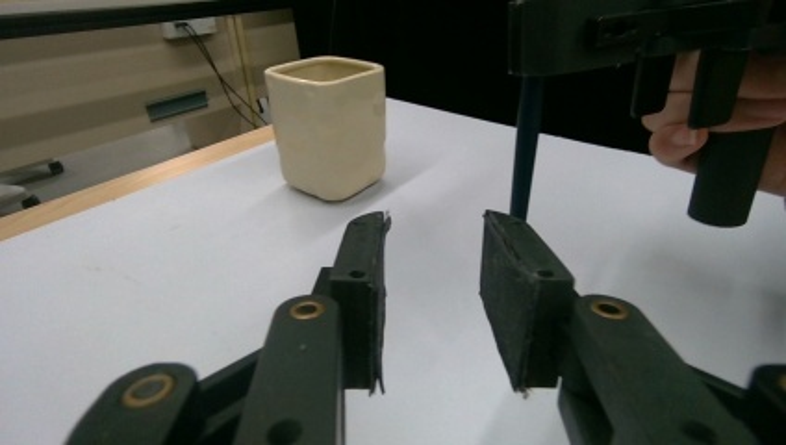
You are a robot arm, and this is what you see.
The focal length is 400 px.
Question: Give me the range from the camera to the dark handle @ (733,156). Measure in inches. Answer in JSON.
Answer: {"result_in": 7.0}

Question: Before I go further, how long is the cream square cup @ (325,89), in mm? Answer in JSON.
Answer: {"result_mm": 135}

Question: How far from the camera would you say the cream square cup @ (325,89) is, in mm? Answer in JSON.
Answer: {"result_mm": 299}

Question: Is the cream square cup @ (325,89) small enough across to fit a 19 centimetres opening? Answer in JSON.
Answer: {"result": true}

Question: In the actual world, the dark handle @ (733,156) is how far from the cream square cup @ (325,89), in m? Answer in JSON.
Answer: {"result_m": 0.246}

